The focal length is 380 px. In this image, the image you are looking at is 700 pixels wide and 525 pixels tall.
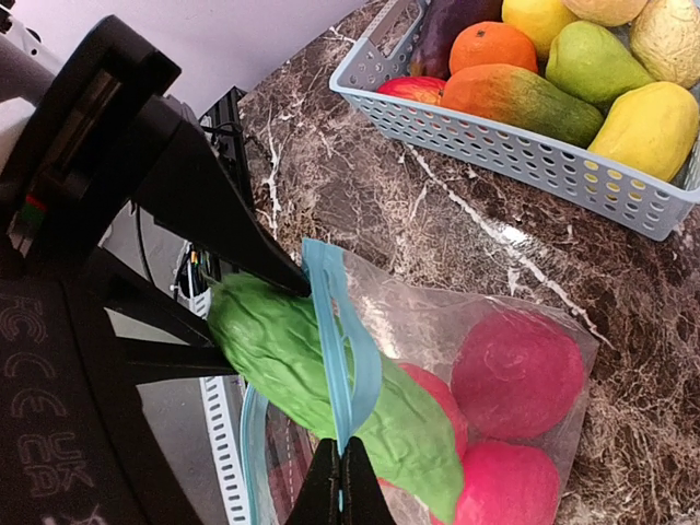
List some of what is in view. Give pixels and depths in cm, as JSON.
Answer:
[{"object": "zipper", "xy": [334, 329], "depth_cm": 11.2}, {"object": "basket", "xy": [525, 153], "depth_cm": 21.4}]

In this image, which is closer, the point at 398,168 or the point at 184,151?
the point at 184,151

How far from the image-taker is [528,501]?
0.156 metres

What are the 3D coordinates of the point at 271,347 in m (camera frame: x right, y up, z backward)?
(-0.022, -0.027, -0.117)

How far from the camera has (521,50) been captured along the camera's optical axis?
0.760 ft

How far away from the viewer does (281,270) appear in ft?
0.376

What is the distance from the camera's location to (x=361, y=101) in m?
0.290

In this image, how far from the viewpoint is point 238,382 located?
0.352 m

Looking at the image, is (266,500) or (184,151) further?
(266,500)

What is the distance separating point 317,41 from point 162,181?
52.4 centimetres

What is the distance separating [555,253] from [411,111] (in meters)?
0.145

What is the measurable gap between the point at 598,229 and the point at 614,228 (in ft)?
0.039

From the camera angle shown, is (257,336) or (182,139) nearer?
(182,139)

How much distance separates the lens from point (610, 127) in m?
0.184

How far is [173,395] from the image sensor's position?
1.334 feet

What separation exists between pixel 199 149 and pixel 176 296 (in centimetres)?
43.1

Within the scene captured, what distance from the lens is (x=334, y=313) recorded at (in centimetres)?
11.9

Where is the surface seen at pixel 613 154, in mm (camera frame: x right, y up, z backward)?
(164, 65, -177)
